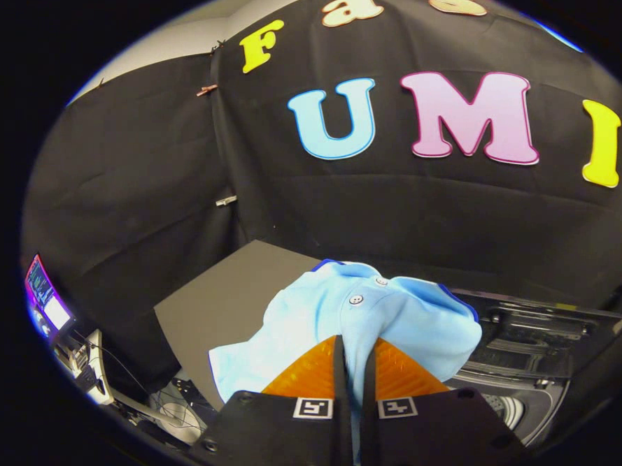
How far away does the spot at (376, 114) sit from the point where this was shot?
60.7 centimeters
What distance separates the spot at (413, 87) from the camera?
48.4 centimeters
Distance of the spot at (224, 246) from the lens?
123.6 centimeters
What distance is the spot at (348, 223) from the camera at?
91.0 centimeters
